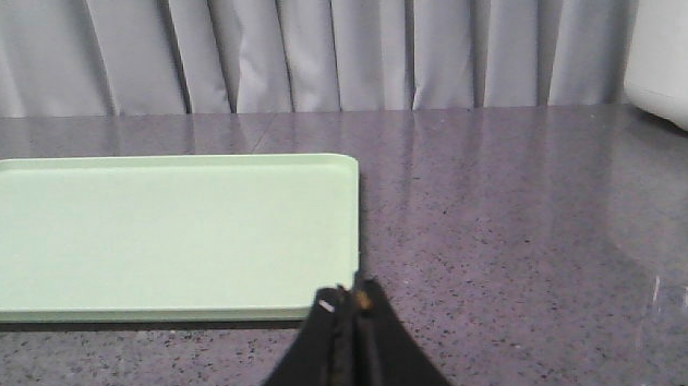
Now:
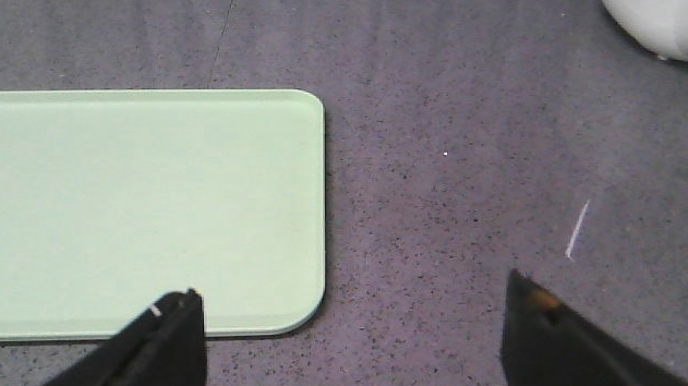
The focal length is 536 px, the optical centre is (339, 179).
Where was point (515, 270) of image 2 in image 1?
[580, 276]
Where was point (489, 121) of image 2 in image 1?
[530, 177]
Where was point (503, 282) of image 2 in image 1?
[567, 286]
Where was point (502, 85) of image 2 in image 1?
[540, 156]
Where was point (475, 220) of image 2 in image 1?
[527, 241]
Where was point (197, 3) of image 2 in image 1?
[242, 120]
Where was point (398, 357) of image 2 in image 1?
[447, 343]
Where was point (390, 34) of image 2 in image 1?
[424, 130]
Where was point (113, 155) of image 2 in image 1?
[146, 200]
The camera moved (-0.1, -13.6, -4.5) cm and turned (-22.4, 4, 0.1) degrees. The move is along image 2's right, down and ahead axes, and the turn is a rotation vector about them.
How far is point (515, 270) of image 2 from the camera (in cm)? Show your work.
Match in image 1: (580, 276)
Lens distortion: small
Corrected for the turn = (580, 276) rotated by (22.4, -4, -0.1) degrees = (537, 63)
Disparity in y = 63 - 270 = -207 px
Pixels from centre = 63 - 179 = -116 px
Depth = (focal length * move down - pixels from centre * move ahead) / disparity = (536 * (-13.6) - (-116) * (-4.5)) / (-207) = (-7289.6 - 522) / (-207) = -7811.6 / (-207) = 37.7 cm
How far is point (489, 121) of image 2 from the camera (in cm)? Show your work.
Match in image 1: (530, 177)
Lens distortion: small
Corrected for the turn = (530, 177) rotated by (22.4, -4, -0.1) degrees = (502, -42)
Disparity in y = -42 - 121 = -163 px
Pixels from centre = -42 - 179 = -221 px
Depth = (focal length * move down - pixels from centre * move ahead) / disparity = (536 * (-13.6) - (-221) * (-4.5)) / (-163) = (-7289.6 - 994.5) / (-163) = -8284.1 / (-163) = 50.8 cm
